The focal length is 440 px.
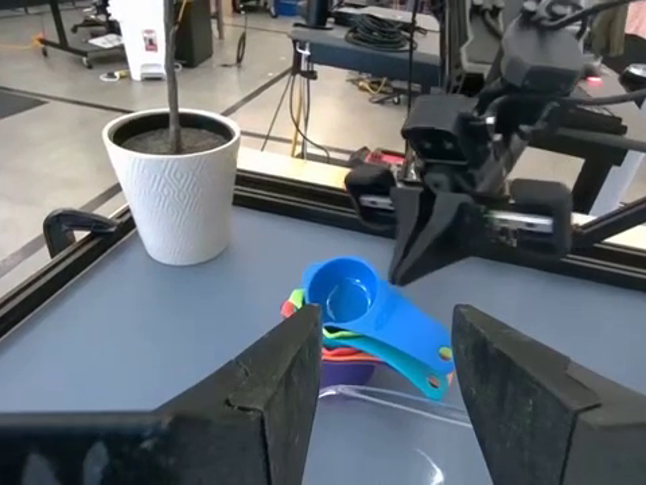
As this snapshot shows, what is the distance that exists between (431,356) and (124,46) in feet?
14.700

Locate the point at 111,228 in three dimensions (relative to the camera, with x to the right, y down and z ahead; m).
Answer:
(-0.238, -0.016, 0.504)

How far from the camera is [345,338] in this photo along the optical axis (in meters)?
0.327

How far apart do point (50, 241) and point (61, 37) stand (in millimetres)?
4403

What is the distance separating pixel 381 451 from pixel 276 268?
23.9 cm

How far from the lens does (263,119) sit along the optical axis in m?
3.265

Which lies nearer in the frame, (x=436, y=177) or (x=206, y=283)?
(x=436, y=177)

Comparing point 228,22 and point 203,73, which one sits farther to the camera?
point 228,22

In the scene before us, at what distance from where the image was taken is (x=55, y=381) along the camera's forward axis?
1.188ft

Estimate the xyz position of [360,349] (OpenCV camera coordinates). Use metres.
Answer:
(0.028, 0.081, 0.329)

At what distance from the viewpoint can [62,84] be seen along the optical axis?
352.0 centimetres

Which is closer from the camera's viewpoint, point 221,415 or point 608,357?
point 221,415

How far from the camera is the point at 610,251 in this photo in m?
0.546

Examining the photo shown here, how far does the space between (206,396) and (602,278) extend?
581 mm

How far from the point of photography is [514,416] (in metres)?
0.072

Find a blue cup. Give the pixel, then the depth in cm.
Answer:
[347, 293], 36.8 cm

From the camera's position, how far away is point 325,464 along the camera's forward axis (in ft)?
1.037

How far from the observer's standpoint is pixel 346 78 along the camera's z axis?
4.144m
